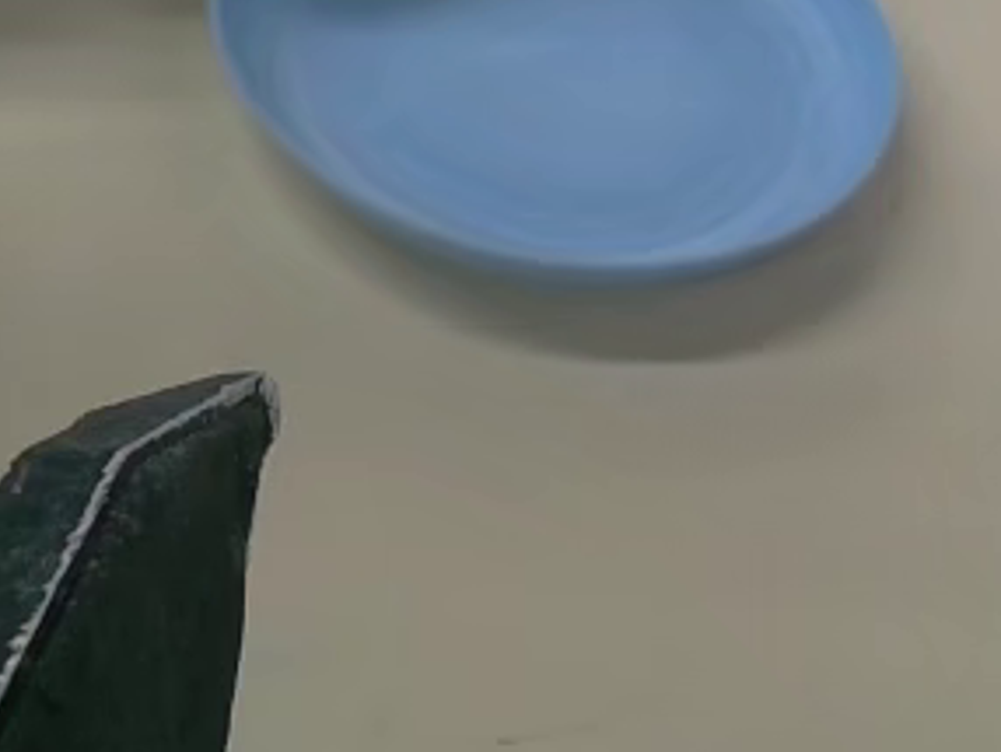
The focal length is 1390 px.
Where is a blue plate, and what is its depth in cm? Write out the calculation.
Pixel: (551, 47)
Edge pixels: (212, 1), (902, 93)
Size in the image = sqrt((902 - 212)^2 + (93 - 1)^2) = 696 px
Actual size ≈ 19.0 cm
Distance = focal length * actual size / size in the image = 1390 * 19.0 / 696 = 37.9 cm
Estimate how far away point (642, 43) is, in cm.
40.9
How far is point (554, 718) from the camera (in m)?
0.270
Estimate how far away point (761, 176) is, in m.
0.379
